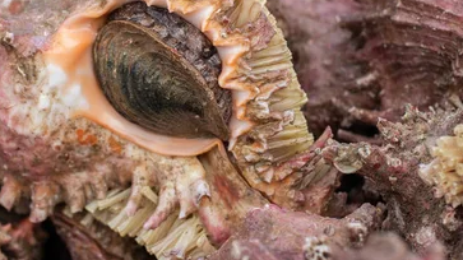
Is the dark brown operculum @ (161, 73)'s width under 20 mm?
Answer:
No.
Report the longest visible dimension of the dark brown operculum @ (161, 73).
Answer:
46 mm.
